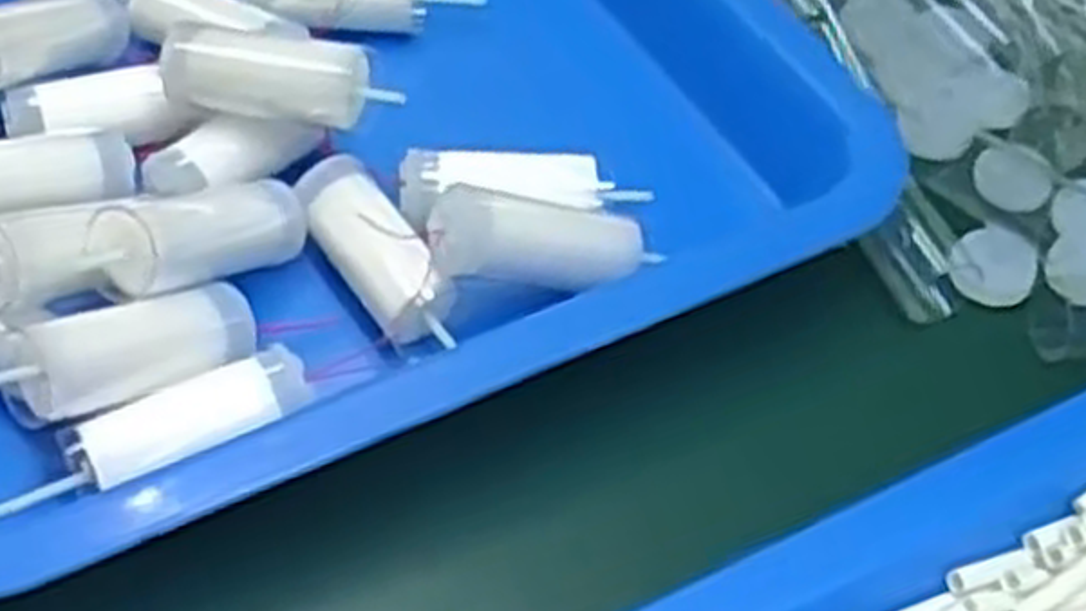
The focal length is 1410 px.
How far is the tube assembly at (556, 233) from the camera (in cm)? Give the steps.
Edge pixels: (426, 233), (658, 259)
Actual size ≈ 5.4 cm
Size in pixels = √((658 − 426)² + (259 − 233)²) = 233 px
Distance from the camera = focal length × actual size / size in pixels = 1410 × 5.4 / 233 = 32.7 cm
